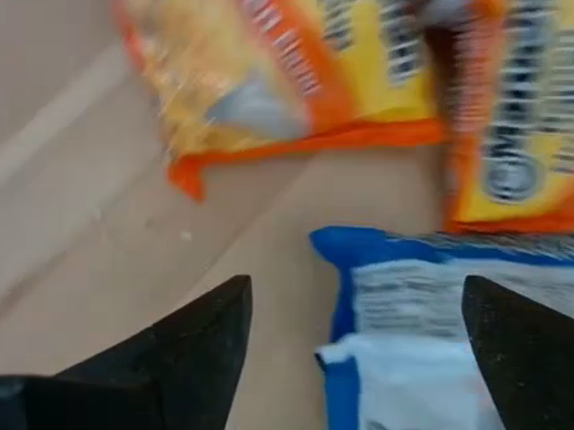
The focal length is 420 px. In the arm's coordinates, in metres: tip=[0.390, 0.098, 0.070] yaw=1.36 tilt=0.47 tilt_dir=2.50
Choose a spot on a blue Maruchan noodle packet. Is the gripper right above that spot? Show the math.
Blue Maruchan noodle packet: at (406, 392)
Going straight down, the gripper lands at: (296, 272)
Error right in the image ≈ 0.041 m
Error up in the image ≈ -0.049 m
Image right, in the arm's axes = (cos(yaw), sin(yaw)) = (cos(1.36), sin(1.36)) = (0.209, 0.978)
Image up, in the arm's axes = (-sin(yaw), cos(yaw)) = (-0.978, 0.209)
Move = error right × image right + error up × image up = 0.041 × (0.209, 0.978) + (-0.049) × (-0.978, 0.209) = (0.056, 0.030) m
Goal = tip + move = (0.390, 0.098) + (0.056, 0.030) = (0.446, 0.128) m
Distance to move = √(0.056² + 0.030²) = 0.064 m
Lined up (within 0.02 m)? 0.064 ≥ 0.02, so no
